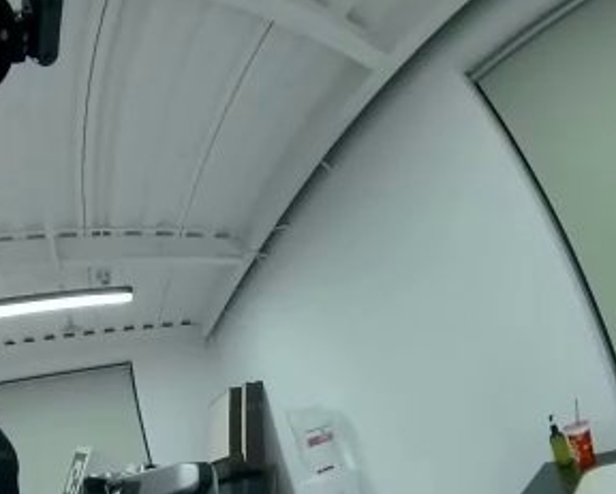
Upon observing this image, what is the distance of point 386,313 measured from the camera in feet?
5.207

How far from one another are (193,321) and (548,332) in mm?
3993

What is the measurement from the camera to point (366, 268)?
5.737ft

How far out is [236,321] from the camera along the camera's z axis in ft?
11.081

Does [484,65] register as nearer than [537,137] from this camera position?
No

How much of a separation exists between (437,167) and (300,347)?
1.508 metres

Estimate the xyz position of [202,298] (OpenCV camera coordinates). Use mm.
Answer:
(-1172, 517, 3651)

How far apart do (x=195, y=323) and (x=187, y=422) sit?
1241 mm

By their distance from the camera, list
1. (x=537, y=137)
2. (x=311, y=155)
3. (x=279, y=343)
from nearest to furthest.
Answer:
(x=537, y=137) < (x=311, y=155) < (x=279, y=343)

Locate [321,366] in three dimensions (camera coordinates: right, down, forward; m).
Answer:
(0.069, 0.764, 2.027)

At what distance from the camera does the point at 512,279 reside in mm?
1045

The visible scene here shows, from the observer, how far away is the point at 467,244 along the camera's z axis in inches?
48.89

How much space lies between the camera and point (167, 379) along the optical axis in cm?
364.6

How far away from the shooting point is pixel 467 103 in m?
1.341

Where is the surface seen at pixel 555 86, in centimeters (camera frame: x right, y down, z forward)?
(94.8, -75.8, 113.5)

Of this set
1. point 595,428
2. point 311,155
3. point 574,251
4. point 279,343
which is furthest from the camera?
point 279,343

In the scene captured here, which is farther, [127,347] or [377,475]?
[127,347]

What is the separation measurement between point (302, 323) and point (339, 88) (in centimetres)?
147.3

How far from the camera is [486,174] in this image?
121.2 cm

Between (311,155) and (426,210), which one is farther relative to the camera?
(311,155)

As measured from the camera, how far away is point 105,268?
2713 millimetres

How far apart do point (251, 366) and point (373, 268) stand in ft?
6.205

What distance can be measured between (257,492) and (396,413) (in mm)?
1092
